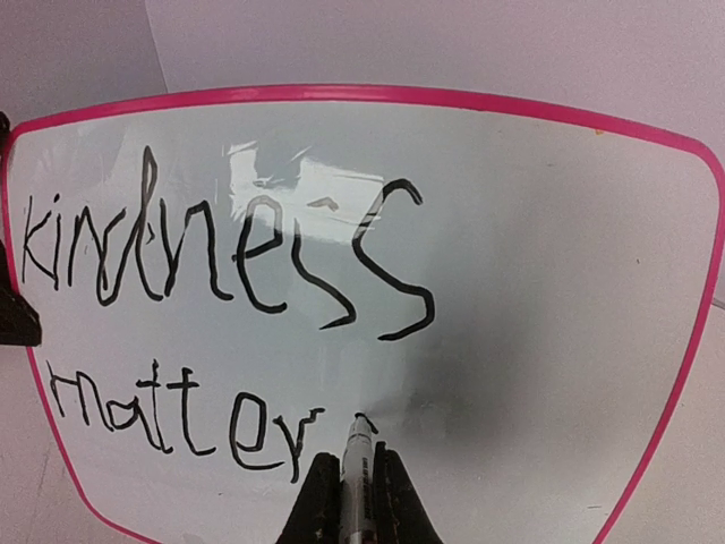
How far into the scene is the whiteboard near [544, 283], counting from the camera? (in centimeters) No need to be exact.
about 13 cm

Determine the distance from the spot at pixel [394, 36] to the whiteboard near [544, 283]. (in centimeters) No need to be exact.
about 38 cm

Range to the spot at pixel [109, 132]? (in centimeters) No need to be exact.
about 14 cm

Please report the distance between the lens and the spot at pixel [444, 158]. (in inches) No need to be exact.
about 5 in

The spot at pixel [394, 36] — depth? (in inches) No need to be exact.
about 15 in

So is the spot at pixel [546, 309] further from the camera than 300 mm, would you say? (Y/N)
N

